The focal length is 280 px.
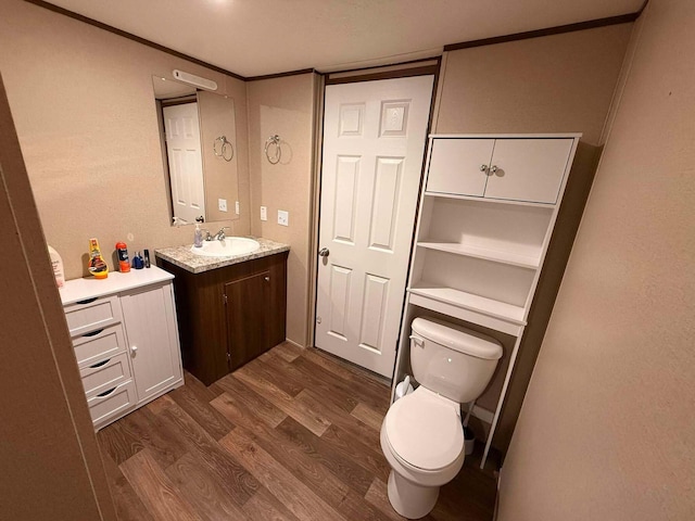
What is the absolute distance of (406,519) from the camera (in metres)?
1.30

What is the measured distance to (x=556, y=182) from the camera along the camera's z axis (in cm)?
117

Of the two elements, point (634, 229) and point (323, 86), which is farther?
point (323, 86)

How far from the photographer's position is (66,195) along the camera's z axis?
1.51 meters

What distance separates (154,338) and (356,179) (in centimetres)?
164

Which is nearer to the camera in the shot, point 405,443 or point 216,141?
point 405,443

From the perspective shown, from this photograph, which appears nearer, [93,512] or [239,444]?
[93,512]

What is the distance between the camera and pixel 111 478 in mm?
1364

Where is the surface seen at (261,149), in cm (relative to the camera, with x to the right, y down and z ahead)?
(-70, -90, 227)

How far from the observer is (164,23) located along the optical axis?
142 cm

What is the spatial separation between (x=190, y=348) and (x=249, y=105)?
75.8 inches

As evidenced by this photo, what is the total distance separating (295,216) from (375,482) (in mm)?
1754

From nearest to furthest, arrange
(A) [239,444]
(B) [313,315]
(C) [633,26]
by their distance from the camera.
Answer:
(C) [633,26], (A) [239,444], (B) [313,315]

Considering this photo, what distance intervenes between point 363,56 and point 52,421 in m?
1.94

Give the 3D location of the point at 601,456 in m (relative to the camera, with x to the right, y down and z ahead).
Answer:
(0.51, 0.40, 0.57)

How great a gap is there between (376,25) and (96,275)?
6.52 ft

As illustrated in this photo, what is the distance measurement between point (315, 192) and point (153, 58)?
4.08ft

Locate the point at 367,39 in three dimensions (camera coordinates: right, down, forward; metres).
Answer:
(0.10, -1.12, 1.42)

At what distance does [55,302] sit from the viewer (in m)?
0.40

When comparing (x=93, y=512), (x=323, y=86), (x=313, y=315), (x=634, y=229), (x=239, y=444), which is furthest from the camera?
(x=313, y=315)

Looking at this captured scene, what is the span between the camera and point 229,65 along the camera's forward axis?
1951mm

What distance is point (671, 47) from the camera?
702 mm

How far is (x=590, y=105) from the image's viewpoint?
46.8 inches
